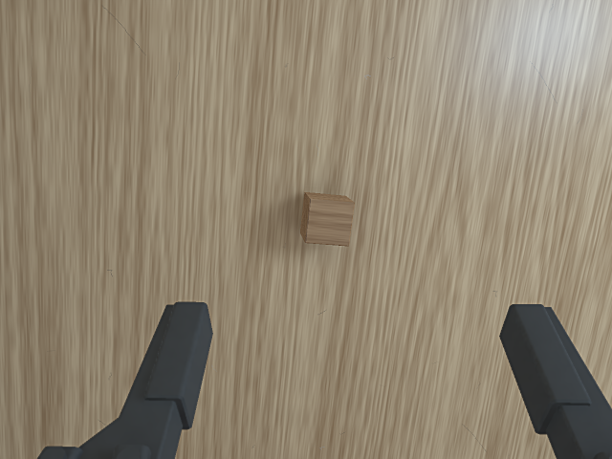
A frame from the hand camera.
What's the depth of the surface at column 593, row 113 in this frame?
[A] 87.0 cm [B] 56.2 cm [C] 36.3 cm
[C] 36.3 cm

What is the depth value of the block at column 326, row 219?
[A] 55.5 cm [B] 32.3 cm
[B] 32.3 cm

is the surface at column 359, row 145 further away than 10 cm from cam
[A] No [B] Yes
[B] Yes

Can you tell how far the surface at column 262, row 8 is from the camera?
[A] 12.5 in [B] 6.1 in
[A] 12.5 in

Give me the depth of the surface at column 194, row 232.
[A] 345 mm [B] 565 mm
[A] 345 mm

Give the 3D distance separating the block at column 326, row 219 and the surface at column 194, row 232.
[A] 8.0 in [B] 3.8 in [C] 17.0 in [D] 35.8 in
[B] 3.8 in

